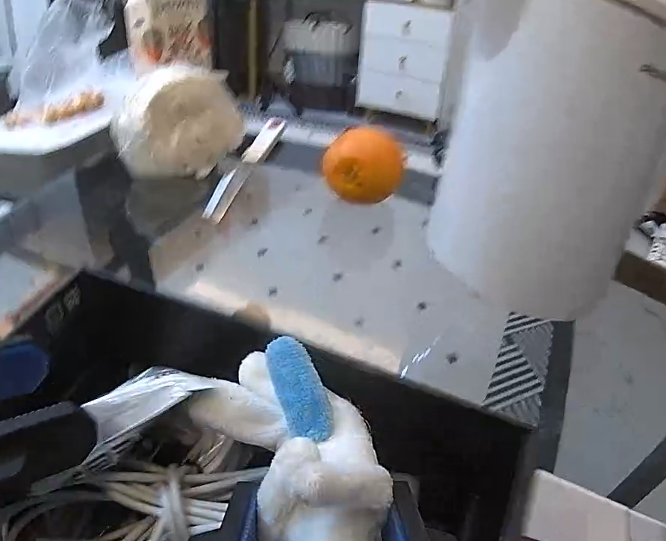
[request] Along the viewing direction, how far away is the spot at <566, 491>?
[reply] roughly 175 millimeters
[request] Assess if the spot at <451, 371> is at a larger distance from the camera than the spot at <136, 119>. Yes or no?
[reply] no
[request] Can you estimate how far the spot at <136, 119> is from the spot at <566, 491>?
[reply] roughly 416 millimeters
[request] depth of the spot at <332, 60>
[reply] roughly 1851 millimeters
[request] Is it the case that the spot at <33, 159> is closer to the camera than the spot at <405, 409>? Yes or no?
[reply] no
